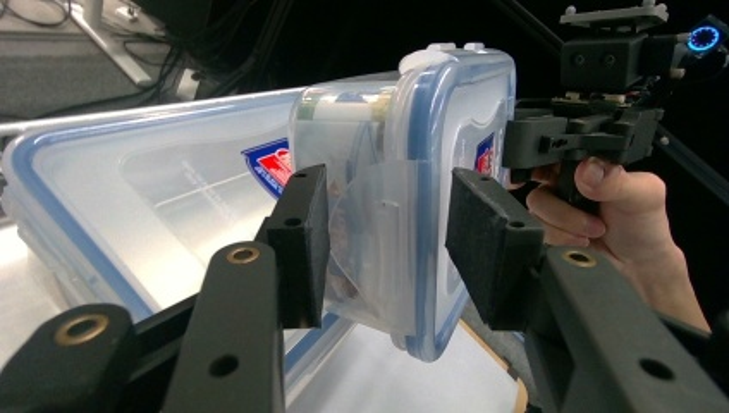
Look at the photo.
Q: At what distance from the camera does the spot at pixel (320,31) appear (centimetres)?
A: 140.1 centimeters.
Q: Measure the straight-line distance from the spot at pixel (320,31) to the spot at pixel (587,167). Use centimetres.
A: 138.3 centimeters.
Q: Answer this for the image: the spot at pixel (379,136) closer to the camera than the spot at pixel (621,226)?
A: Yep.
Q: Please estimate how far the spot at pixel (379,136) lies from the spot at pixel (621,226). Use centimetres.
A: 20.1 centimeters.
